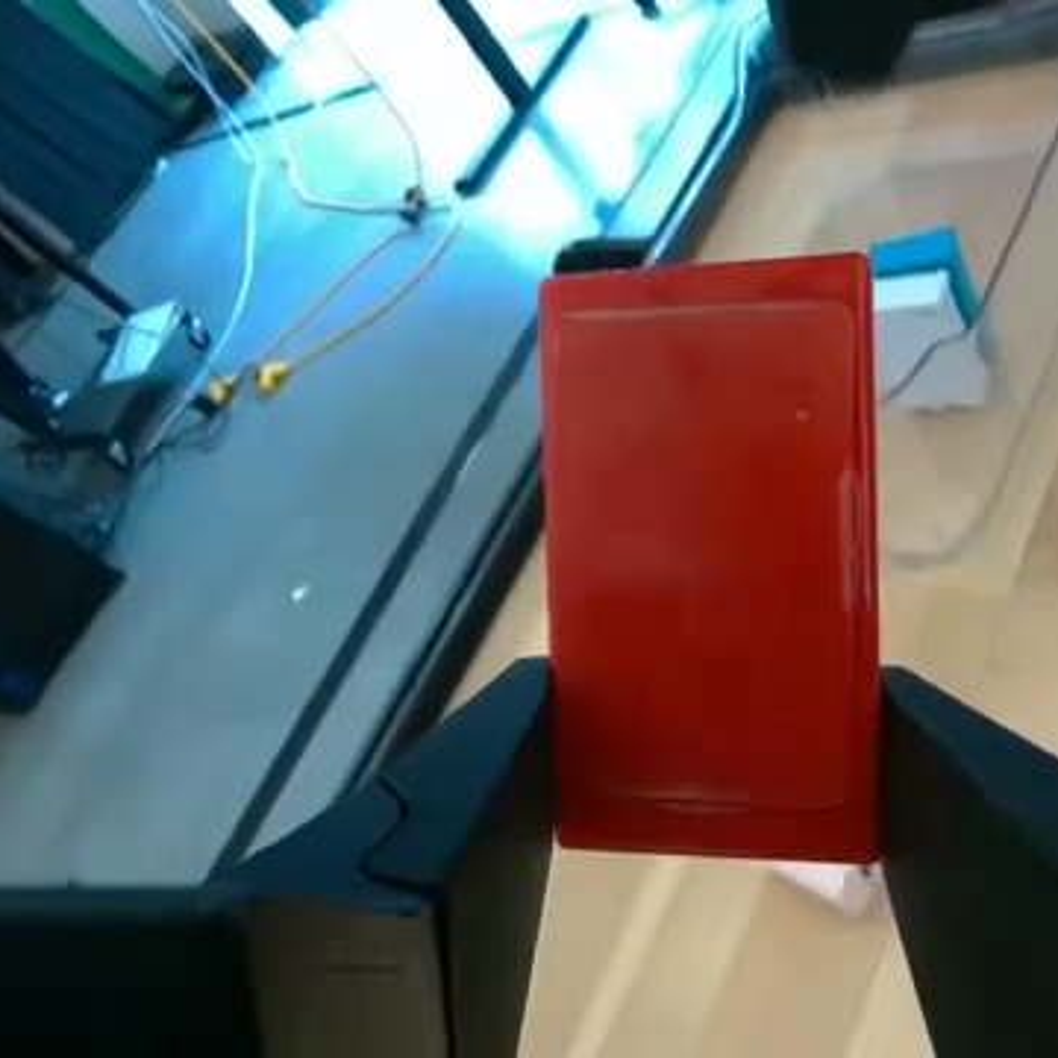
Input: In the real world, how wide is the red block?
1) 50 mm
2) 33 mm
Output: 2
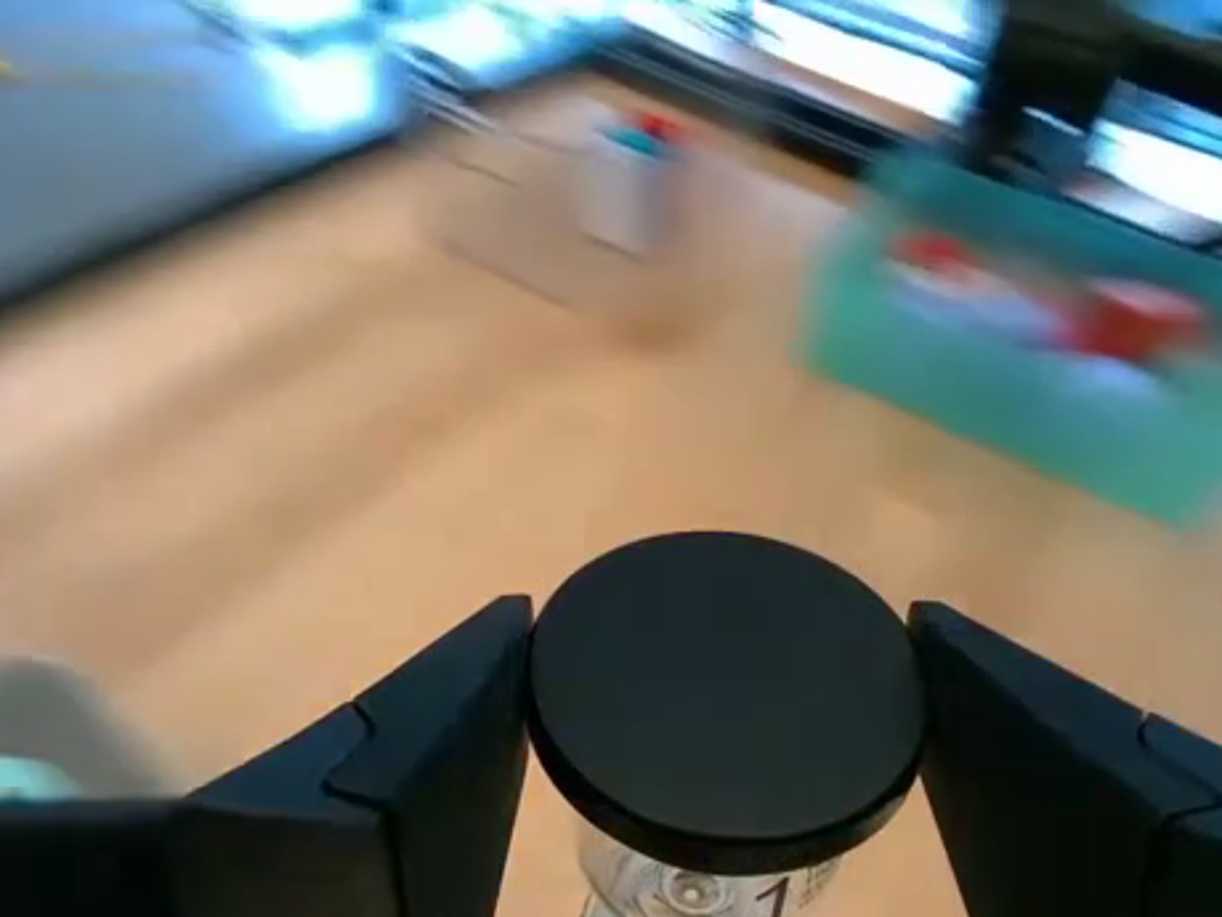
Input: In the real world, how wide is the round black top cap?
1) 43 mm
2) 22 mm
Output: 1
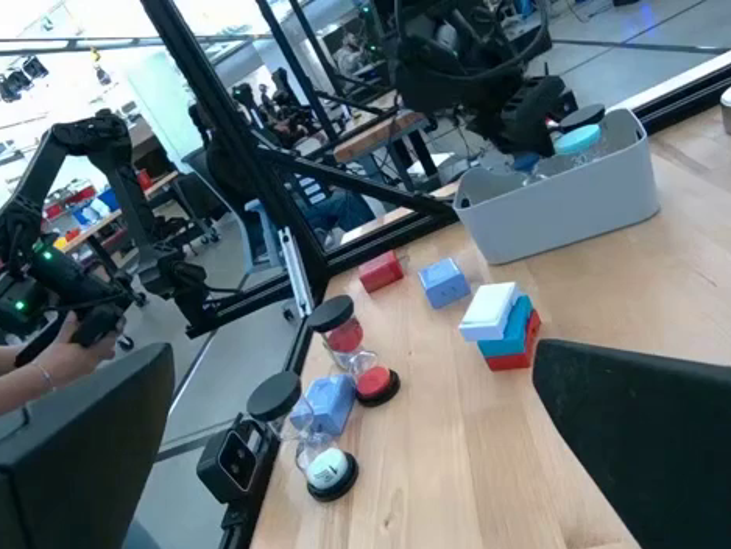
Input: In the real world, how wide is the blue block at <441, 278>?
1) 66 mm
2) 29 mm
3) 44 mm
4) 19 mm
Output: 3
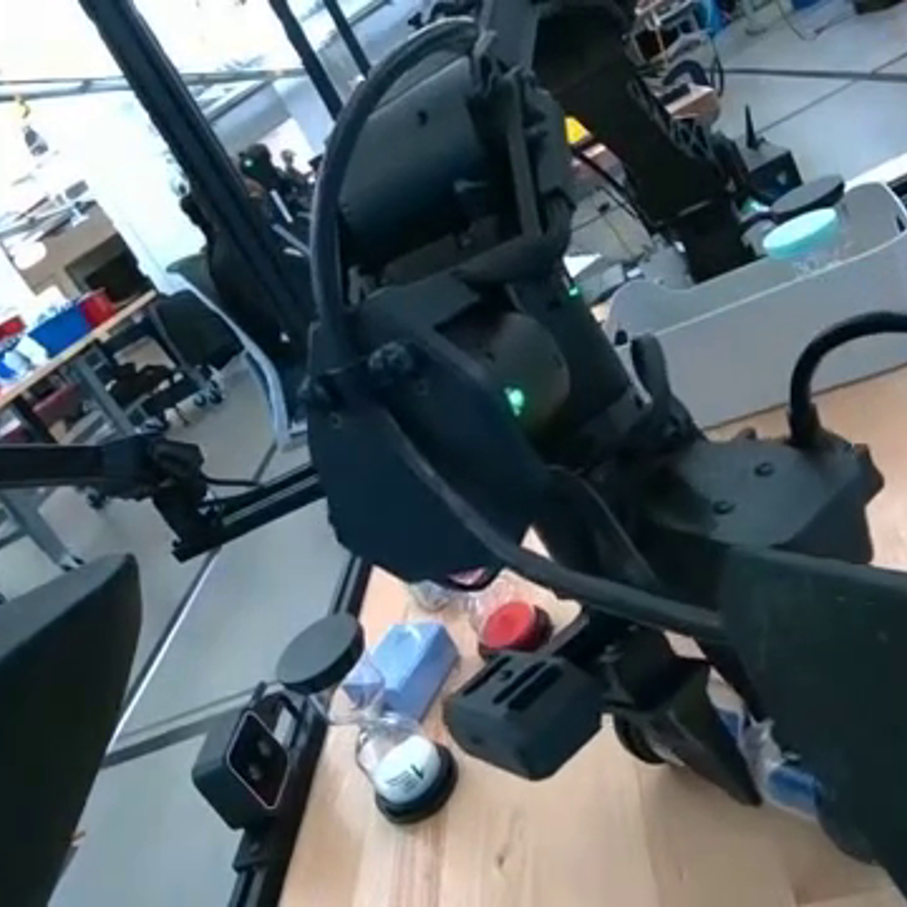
Input: In the real world, how wide is the black round cap at <321, 656>?
1) 43 mm
2) 20 mm
3) 91 mm
4) 193 mm
Output: 1
